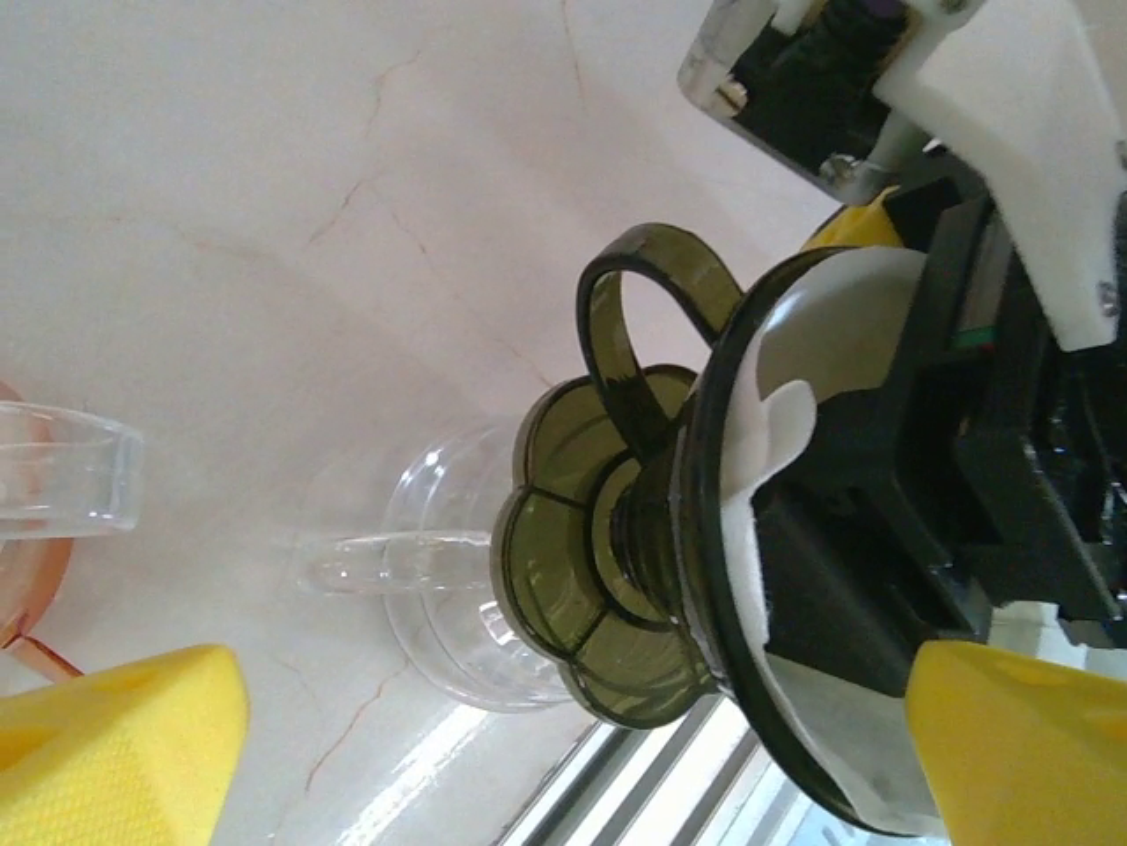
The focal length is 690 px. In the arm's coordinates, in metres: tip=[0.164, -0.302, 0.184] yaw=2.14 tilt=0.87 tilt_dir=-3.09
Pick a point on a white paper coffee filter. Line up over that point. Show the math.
White paper coffee filter: at (777, 402)
Spot straight below the gripper: (328, 647)
Gap right in the picture ≈ 0.029 m
Gap up in the picture ≈ 0.040 m
Picture right, in the arm's axes = (cos(yaw), sin(yaw)) = (cos(2.14), sin(2.14)) = (-0.539, 0.842)
Picture up, in the arm's axes = (-sin(yaw), cos(yaw)) = (-0.842, -0.539)
Move = gap right × picture right + gap up × picture up = 0.029 × (-0.539, 0.842) + 0.040 × (-0.842, -0.539) = (-0.049, 0.003) m
New position = tip + move = (0.164, -0.302) + (-0.049, 0.003) = (0.115, -0.299) m
Distance to move = √((-0.049)² + 0.003²) = 0.049 m
Already lined up (within 0.02 m)? 0.049 ≥ 0.02, so no
